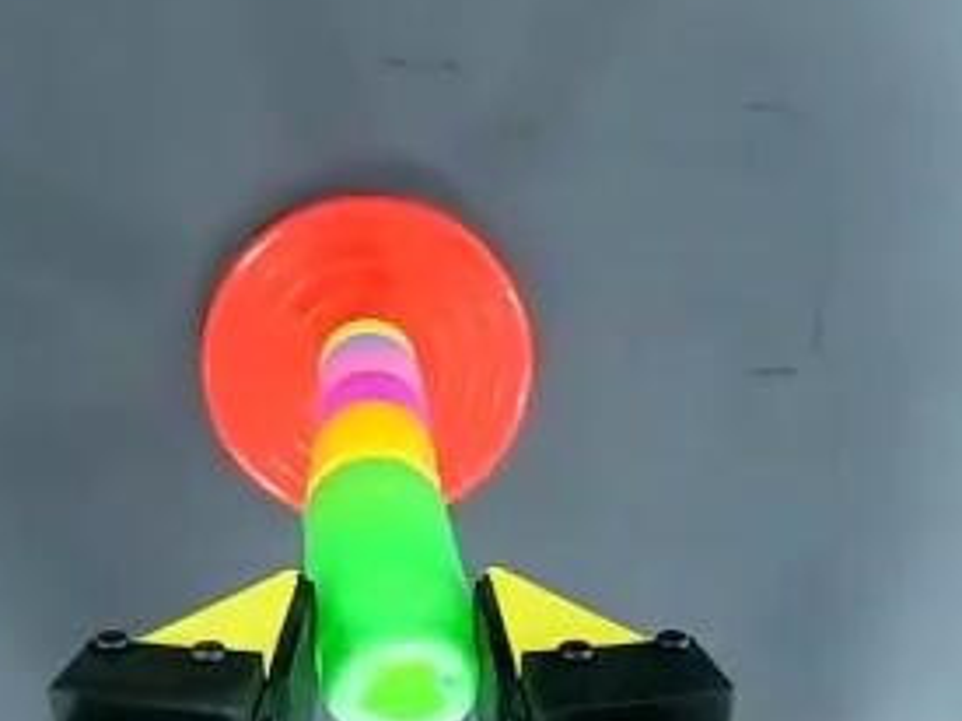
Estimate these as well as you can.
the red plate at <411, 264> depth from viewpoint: 369 millimeters.
